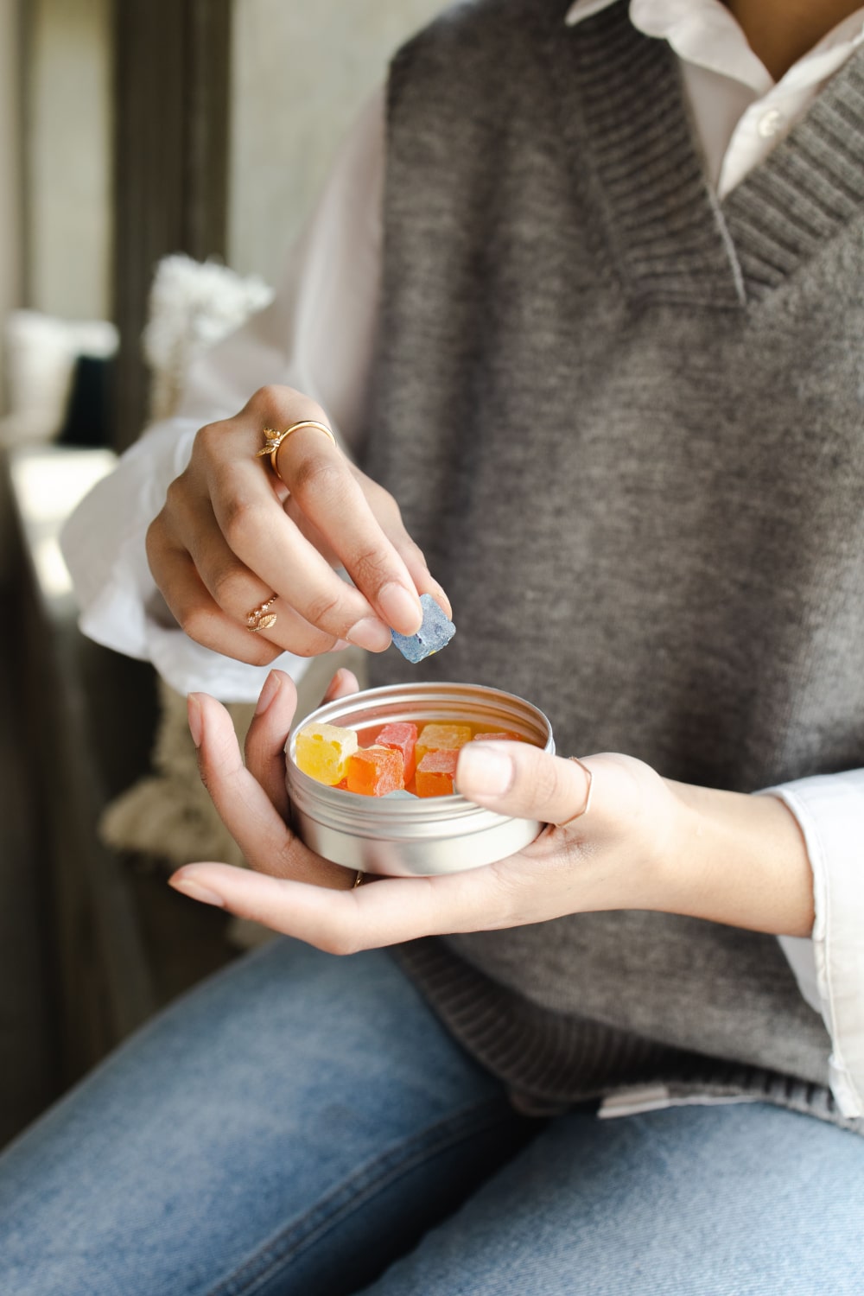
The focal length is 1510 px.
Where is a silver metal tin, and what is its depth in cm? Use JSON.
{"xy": [422, 818], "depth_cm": 40.1}
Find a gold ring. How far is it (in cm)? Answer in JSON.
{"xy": [284, 435], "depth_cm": 47.9}
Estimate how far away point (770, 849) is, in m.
0.500
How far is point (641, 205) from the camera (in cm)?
58.3
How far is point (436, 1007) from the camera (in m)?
0.649
